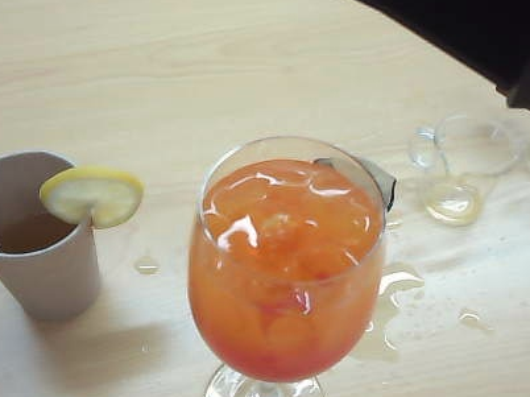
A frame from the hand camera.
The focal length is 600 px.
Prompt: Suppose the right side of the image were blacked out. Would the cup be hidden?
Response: no

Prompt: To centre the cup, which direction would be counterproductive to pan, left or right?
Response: right

